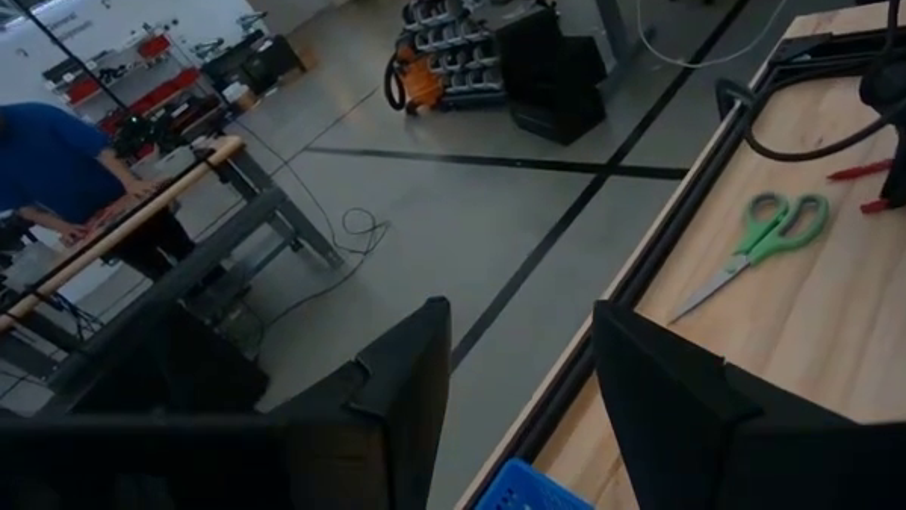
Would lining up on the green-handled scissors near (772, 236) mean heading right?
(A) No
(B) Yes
(B)
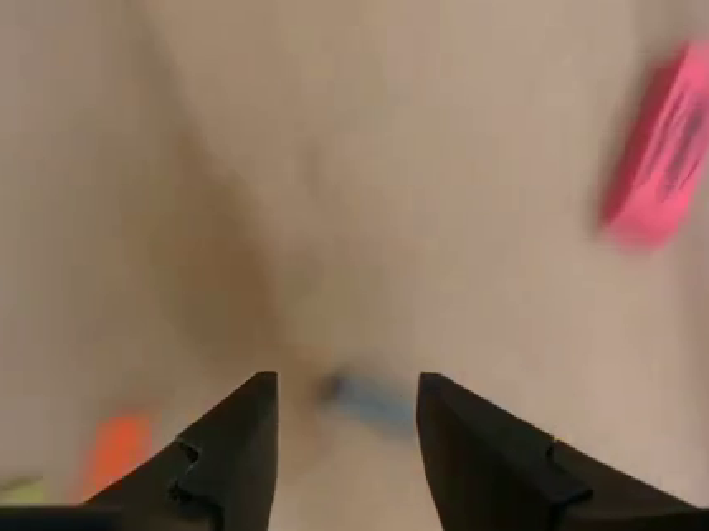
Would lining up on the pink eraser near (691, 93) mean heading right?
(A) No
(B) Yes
(B)
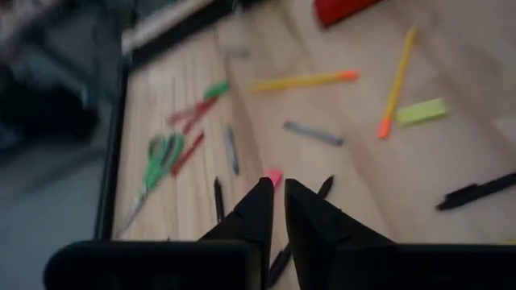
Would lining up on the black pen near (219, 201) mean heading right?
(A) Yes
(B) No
(B)
